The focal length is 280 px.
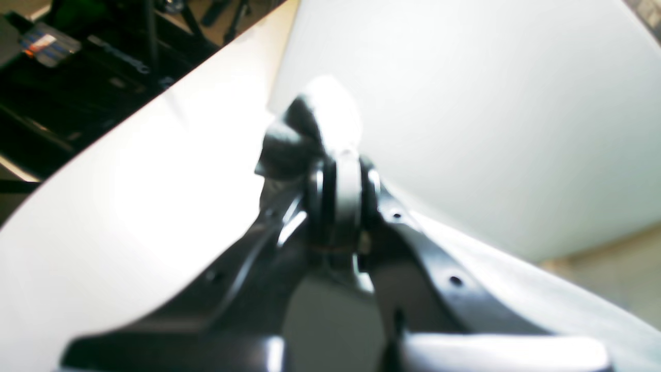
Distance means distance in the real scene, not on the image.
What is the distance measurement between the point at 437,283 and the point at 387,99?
44.3cm

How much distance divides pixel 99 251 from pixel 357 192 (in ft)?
1.381

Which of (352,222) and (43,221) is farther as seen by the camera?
(43,221)

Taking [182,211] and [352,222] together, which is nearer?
[352,222]

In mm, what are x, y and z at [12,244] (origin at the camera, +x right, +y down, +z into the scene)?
(-395, 68, 334)

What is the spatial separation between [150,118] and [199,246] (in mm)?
262

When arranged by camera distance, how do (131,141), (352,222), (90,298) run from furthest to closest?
(131,141) → (90,298) → (352,222)

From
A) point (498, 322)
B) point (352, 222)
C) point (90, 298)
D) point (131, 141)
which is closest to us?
point (498, 322)

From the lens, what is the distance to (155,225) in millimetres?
407

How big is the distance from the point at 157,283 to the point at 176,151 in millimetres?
225

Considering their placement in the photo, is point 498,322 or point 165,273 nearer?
point 498,322

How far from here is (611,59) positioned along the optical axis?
0.340 meters

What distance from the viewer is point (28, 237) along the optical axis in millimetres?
343

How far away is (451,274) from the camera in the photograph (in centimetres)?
6.5

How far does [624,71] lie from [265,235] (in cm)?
48.3

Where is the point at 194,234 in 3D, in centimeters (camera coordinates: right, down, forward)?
(-21.2, 6.8, 42.0)

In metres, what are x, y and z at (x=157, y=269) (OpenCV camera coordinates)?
(-0.241, 0.110, 0.377)

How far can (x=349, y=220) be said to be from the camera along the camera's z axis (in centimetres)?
10.0

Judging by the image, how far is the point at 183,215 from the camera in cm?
42.8

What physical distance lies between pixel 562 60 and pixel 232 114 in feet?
1.788

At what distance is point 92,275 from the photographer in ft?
1.141

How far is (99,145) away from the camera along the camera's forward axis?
1.438ft

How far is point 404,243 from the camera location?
0.075 meters
